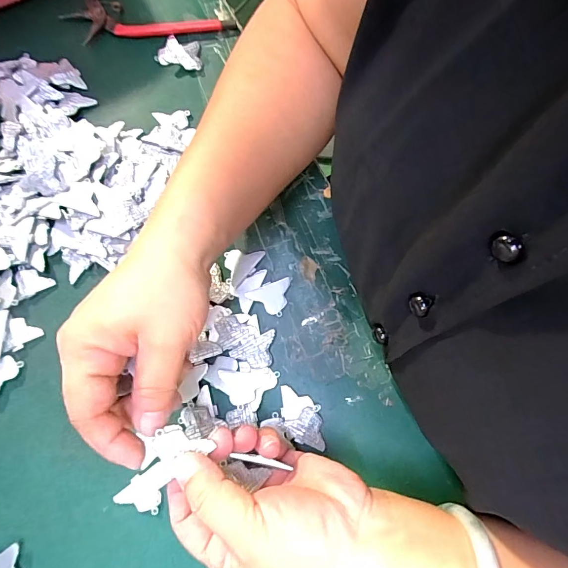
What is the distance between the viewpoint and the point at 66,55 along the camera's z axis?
0.349 metres

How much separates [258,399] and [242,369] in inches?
0.94

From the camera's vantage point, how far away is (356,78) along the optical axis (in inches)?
7.91

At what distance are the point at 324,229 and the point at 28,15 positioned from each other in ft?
1.054

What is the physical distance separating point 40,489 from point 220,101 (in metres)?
0.289

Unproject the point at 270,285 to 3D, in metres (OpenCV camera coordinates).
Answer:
(-0.009, 0.001, 0.298)

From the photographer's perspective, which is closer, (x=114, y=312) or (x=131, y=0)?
(x=114, y=312)

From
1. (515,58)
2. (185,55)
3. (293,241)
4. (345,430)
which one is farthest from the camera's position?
(185,55)

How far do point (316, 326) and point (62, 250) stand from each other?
203 mm

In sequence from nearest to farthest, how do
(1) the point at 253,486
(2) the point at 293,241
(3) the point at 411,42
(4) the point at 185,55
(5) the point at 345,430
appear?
(3) the point at 411,42 → (1) the point at 253,486 → (5) the point at 345,430 → (2) the point at 293,241 → (4) the point at 185,55

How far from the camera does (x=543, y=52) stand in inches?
4.81

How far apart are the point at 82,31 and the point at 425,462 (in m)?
0.452

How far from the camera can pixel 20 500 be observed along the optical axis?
28.1cm

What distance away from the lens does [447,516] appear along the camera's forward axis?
205 mm

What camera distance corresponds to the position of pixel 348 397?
11.06 inches

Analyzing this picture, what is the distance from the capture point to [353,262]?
0.708ft

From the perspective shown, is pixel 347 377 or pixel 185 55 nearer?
pixel 347 377

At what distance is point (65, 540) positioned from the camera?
273 millimetres

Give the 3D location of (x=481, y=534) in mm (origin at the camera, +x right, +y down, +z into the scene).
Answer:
(100, 126, 190)

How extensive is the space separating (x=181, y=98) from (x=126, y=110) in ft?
0.153

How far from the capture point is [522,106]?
0.129 metres

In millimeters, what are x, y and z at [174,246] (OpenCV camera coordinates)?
(-58, -20, 216)
